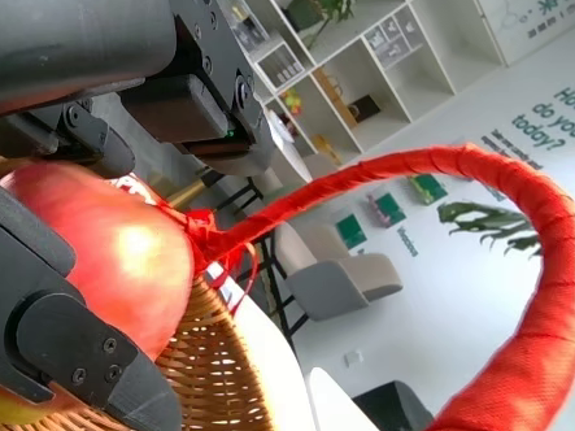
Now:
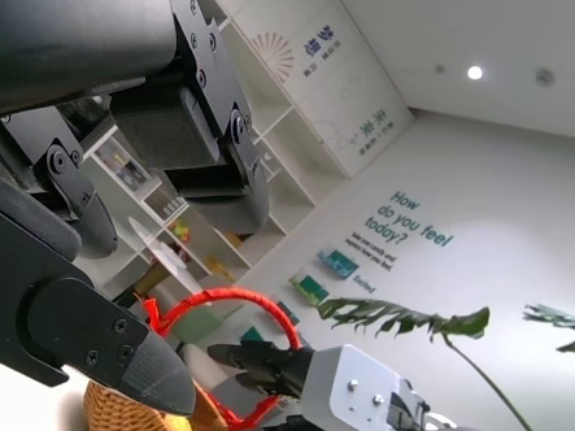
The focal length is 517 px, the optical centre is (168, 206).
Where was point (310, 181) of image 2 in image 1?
[455, 63]
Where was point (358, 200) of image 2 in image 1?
[511, 93]
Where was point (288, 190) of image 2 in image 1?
[425, 71]
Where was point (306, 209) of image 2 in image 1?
[443, 96]
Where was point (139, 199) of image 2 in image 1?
[253, 61]
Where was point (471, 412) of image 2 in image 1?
out of view
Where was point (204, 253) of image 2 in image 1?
[313, 130]
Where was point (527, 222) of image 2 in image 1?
out of view
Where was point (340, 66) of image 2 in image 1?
out of view
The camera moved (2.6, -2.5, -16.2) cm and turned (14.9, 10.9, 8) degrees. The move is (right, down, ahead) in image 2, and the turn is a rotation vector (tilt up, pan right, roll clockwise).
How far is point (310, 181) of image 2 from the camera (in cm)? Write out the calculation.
Match in image 1: (455, 63)
Lens distortion: small
Corrected for the turn = (455, 63) rotated by (-14.9, -10.9, -8) degrees = (318, 179)
Disparity in x = 318 − 310 = 8 px, too small to triangulate
Depth ≈ 425.6 cm
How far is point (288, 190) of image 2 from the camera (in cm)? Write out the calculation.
Match in image 1: (425, 71)
Lens distortion: small
Corrected for the turn = (425, 71) rotated by (-14.9, -10.9, -8) degrees = (295, 188)
Disparity in x = 295 − 288 = 7 px, too small to triangulate
Depth ≈ 420.3 cm
